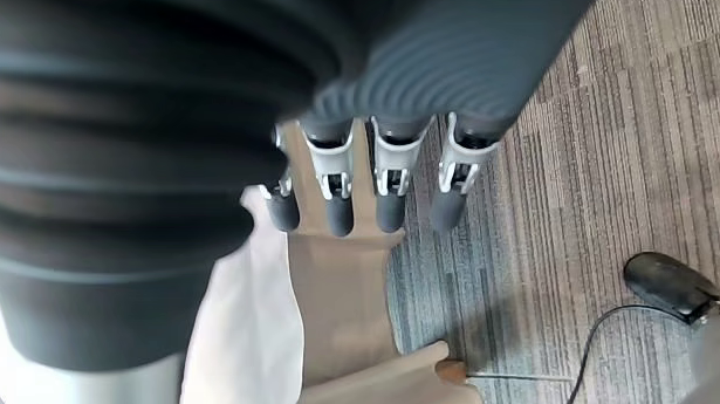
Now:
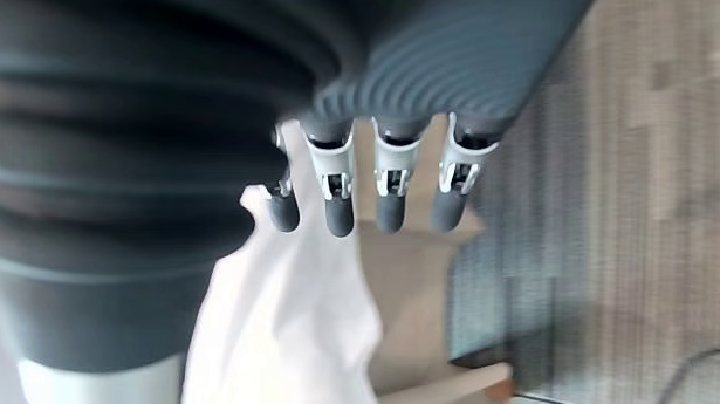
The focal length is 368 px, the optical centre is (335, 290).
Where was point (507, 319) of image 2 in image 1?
[452, 309]
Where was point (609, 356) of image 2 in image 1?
[536, 328]
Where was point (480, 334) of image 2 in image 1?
[432, 326]
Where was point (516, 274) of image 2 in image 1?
[454, 270]
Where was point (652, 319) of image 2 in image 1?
[565, 291]
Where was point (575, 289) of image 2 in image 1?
[501, 275]
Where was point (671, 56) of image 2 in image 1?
[547, 74]
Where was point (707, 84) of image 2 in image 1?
[578, 93]
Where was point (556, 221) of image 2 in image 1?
[478, 220]
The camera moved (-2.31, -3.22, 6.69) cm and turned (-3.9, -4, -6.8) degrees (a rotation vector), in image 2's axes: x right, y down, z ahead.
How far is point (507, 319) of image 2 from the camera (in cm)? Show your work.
Match in image 1: (452, 309)
Lens distortion: small
Corrected for the turn = (452, 309) rotated by (3.9, 4, 6.8) degrees = (479, 300)
Shift in x = 479 − 507 = -28 px
Pixels from centre = 479 − 335 = 144 px
Depth = (focal length × move right − pixels from centre × move ahead) ÷ shift = (368 × (-2.31) − 144 × 6.69) ÷ (-28) = (-850.08 − 963.36) ÷ (-28) = -1813.44 ÷ (-28) = 64.8 cm
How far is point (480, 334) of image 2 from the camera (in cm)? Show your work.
Match in image 1: (432, 326)
Lens distortion: small
Corrected for the turn = (432, 326) rotated by (3.9, 4, 6.8) degrees = (456, 314)
Shift in x = 456 − 480 = -24 px
Pixels from centre = 456 − 335 = 121 px
Depth = (focal length × move right − pixels from centre × move ahead) ÷ shift = (368 × (-2.31) − 121 × 6.69) ÷ (-24) = (-850.08 − 809.49) ÷ (-24) = -1659.57 ÷ (-24) = 69.1 cm
